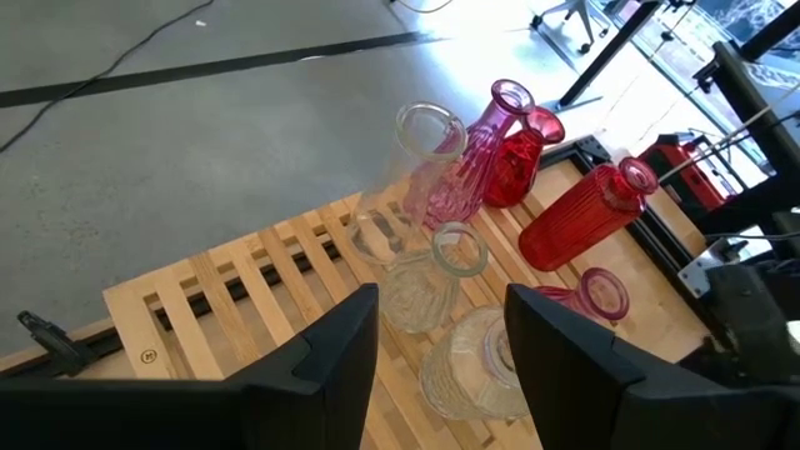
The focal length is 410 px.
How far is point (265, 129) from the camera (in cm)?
169.6
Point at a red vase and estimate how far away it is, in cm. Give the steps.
Location: (515, 168)
Endpoints: (490, 206), (551, 113)
Size in the image = sqrt((551 - 490)^2 + (206 - 113)^2) = 111 px
Actual size ≈ 11.2 cm
Distance from the camera = focal length * actual size / size in the image = 410 * 11.2 / 111 = 41.4 cm
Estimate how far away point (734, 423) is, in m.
0.041
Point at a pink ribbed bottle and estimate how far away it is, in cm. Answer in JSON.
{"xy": [459, 189], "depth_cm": 35.4}
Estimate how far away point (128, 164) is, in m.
1.417
